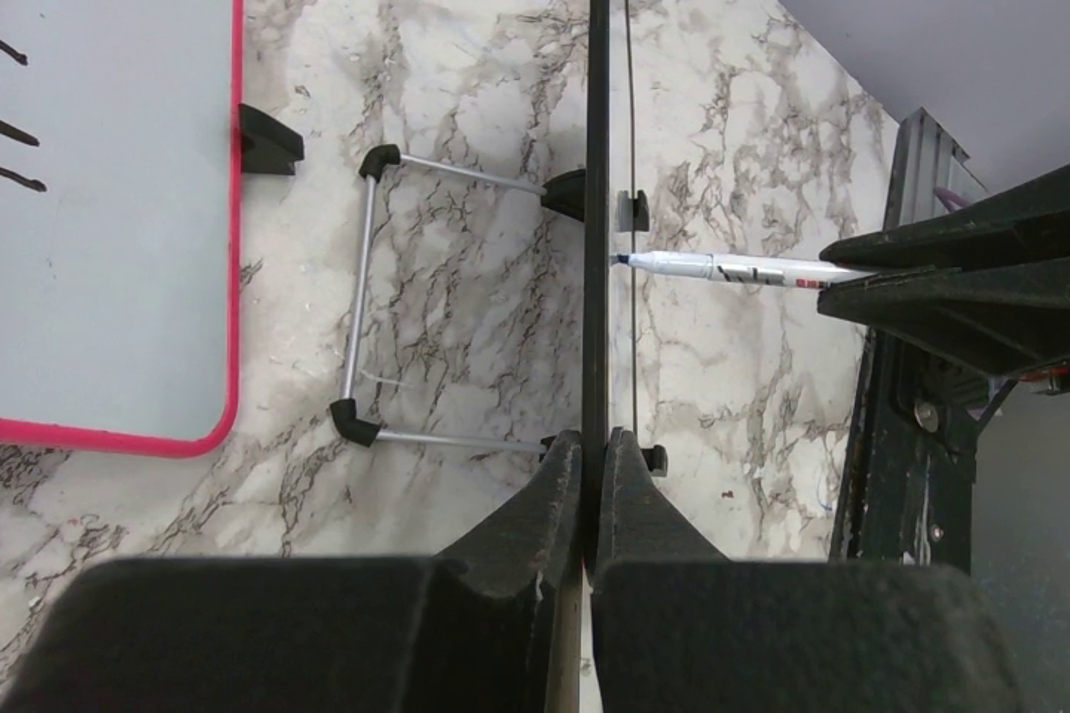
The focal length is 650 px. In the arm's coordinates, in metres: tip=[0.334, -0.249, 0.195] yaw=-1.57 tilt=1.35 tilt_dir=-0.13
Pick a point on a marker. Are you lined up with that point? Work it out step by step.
Marker: pixel (722, 268)
Where the gripper would land if lowered straight down: (407, 555)
Offset right in the image ≈ 0.060 m
Offset up in the image ≈ 0.081 m
Image right, in the arm's axes = (cos(yaw), sin(yaw)) = (cos(-1.57), sin(-1.57)) = (0.001, -1.000)
Image up, in the arm's axes = (-sin(yaw), cos(yaw)) = (1.000, 0.001)
Move = offset right × image right + offset up × image up = 0.060 × (0.001, -1.000) + 0.081 × (1.000, 0.001) = (0.081, -0.060) m
Goal = tip + move = (0.334, -0.249) + (0.081, -0.060) = (0.415, -0.309) m
Length of the move = √(0.081² + (-0.060)²) = 0.101 m
Lined up (within 0.02 m)? 0.101 ≥ 0.02, so no
